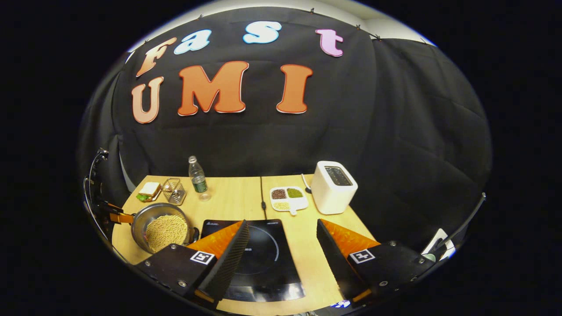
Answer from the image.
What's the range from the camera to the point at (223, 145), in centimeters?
68 centimeters.

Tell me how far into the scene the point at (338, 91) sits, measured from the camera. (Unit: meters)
0.61 meters.

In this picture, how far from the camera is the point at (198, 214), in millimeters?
433 millimeters.

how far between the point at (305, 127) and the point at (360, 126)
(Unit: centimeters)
38 centimeters.

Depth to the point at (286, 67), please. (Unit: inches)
20 inches.

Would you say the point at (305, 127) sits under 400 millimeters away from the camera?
Nope.

